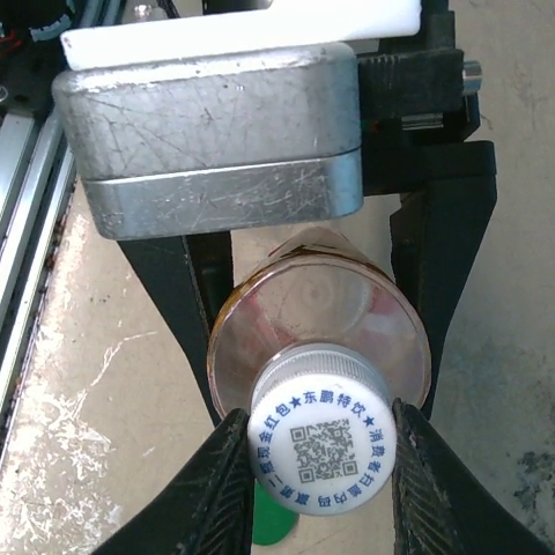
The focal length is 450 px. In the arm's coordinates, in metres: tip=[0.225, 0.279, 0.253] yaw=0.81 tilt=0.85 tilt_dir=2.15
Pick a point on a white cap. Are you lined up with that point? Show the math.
White cap: at (323, 427)
Where the gripper would land if it went straight down: (324, 429)
Error right in the image ≈ -0.003 m
Error up in the image ≈ 0.000 m
Image right, in the arm's axes = (cos(yaw), sin(yaw)) = (cos(0.81), sin(0.81)) = (0.689, 0.724)
Image up, in the arm's axes = (-sin(yaw), cos(yaw)) = (-0.724, 0.689)
Move = error right × image right + error up × image up = -0.003 × (0.689, 0.724) + 0.000 × (-0.724, 0.689) = (-0.002, -0.002) m
Goal = tip + move = (0.225, 0.279) + (-0.002, -0.002) = (0.223, 0.277) m
Length of the move = √((-0.002)² + (-0.002)²) = 0.003 m
Lined up (within 0.02 m)? 0.003 < 0.02, so yes
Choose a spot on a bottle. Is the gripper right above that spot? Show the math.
Bottle: at (318, 343)
Where the gripper would land if it went straight down: (324, 429)
Error right in the image ≈ -0.002 m
Error up in the image ≈ 0.017 m
Image right, in the arm's axes = (cos(yaw), sin(yaw)) = (cos(0.81), sin(0.81)) = (0.689, 0.724)
Image up, in the arm's axes = (-sin(yaw), cos(yaw)) = (-0.724, 0.689)
Move = error right × image right + error up × image up = -0.002 × (0.689, 0.724) + 0.017 × (-0.724, 0.689) = (-0.014, 0.010) m
Goal = tip + move = (0.225, 0.279) + (-0.014, 0.010) = (0.211, 0.289) m
Length of the move = √((-0.014)² + 0.010²) = 0.017 m
Lined up (within 0.02 m)? 0.017 < 0.02, so yes
